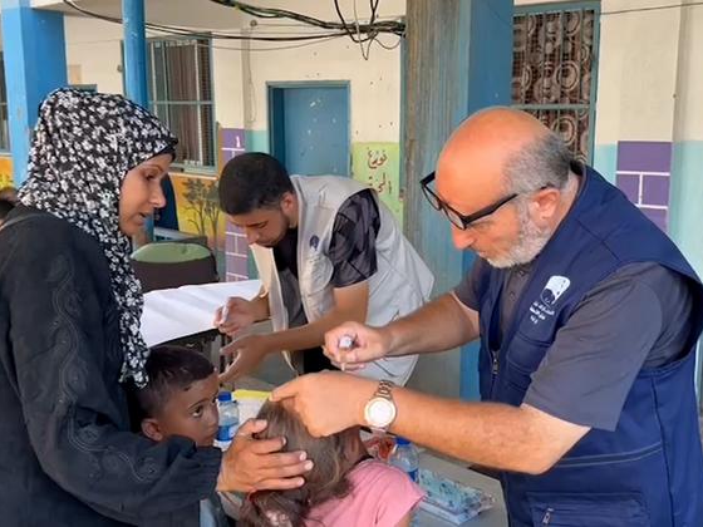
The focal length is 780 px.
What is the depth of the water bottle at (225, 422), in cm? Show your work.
Edges: (228, 390), (225, 447)
Physical span ≈ 20.0 cm
Apparent span = √((228 - 225)² + (447 - 390)²) = 57 px
Depth = focal length · physical span / apparent span = 780 · 20.0 / 57 = 273.7 cm
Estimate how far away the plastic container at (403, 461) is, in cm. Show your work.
Edges: (395, 437), (415, 481)
Physical span ≈ 14.8 cm
Apparent span = √((415 - 395)² + (481 - 437)²) = 48 px
Depth = focal length · physical span / apparent span = 780 · 14.8 / 48 = 240.5 cm
